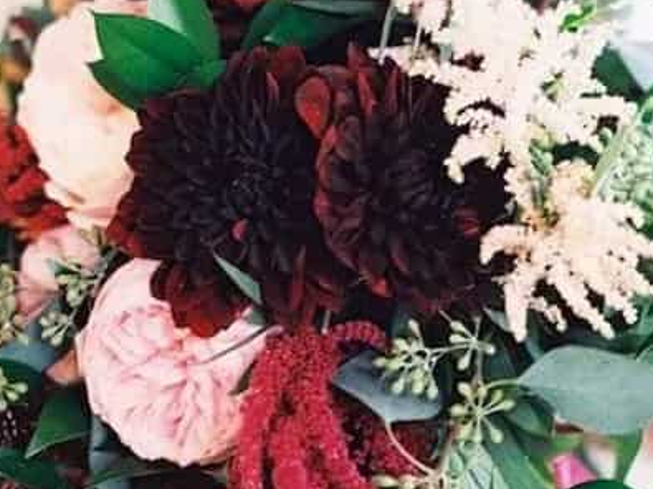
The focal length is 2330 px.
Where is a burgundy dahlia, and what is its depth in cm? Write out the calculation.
Pixel: (228, 195)
Endpoints: (228, 60), (228, 321)
Span in pixels = 321 - 60 = 261 px
True span: about 9.4 cm
Depth = focal length * true span / span in pixels = 2330 * 9.4 / 261 = 83.9 cm
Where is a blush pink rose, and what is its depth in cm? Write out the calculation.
Pixel: (78, 118)
Endpoints: (70, 12), (86, 228)
Span in pixels = sqrt((86 - 70)^2 + (228 - 12)^2) = 217 px
True span: about 8.6 cm
Depth = focal length * true span / span in pixels = 2330 * 8.6 / 217 = 92.3 cm
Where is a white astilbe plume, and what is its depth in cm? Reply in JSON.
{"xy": [516, 76], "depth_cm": 82.0}
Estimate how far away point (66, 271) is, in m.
0.94
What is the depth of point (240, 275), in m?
0.84
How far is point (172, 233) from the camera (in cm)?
84.5
